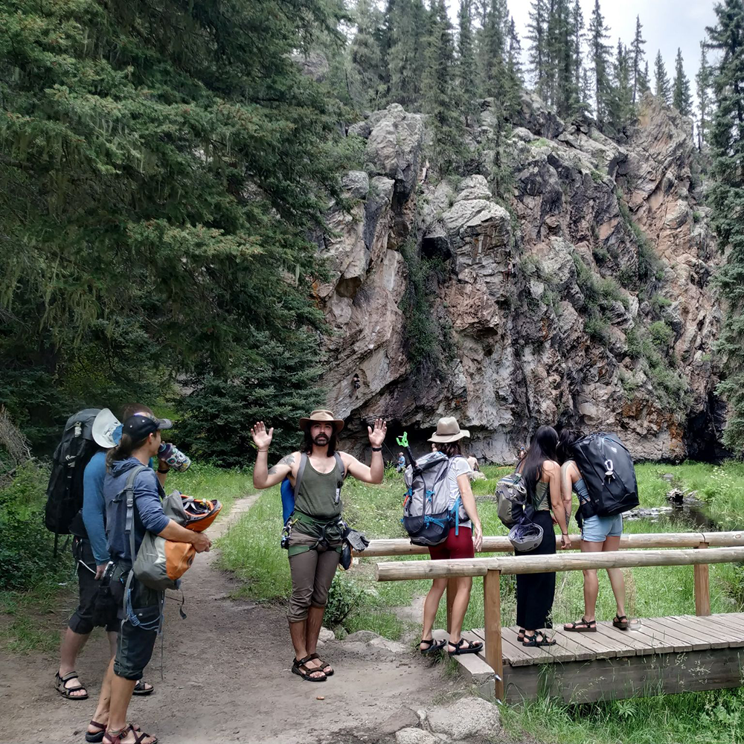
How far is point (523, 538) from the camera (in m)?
5.33
